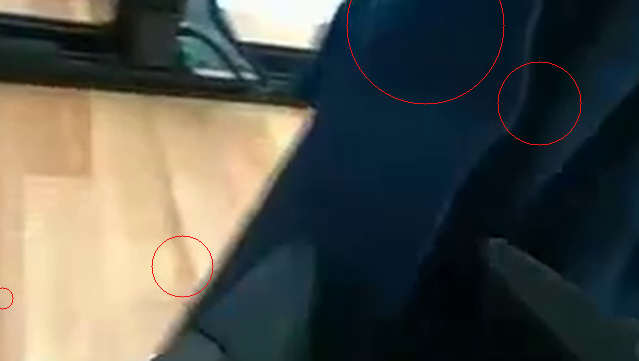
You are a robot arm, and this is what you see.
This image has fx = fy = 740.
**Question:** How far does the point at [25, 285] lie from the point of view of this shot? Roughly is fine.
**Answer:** 37 centimetres.

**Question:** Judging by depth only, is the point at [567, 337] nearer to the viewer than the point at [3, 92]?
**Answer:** Yes.

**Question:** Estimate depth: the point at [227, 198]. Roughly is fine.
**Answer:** 48 centimetres.

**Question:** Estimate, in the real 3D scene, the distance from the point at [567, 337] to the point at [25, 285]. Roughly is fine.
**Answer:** 35 centimetres.

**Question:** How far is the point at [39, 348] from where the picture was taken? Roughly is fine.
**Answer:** 34 centimetres.

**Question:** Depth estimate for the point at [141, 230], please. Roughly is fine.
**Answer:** 43 centimetres.

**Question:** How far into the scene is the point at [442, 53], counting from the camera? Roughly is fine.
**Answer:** 11 centimetres.

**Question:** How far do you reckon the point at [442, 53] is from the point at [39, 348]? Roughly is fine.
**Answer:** 29 centimetres.

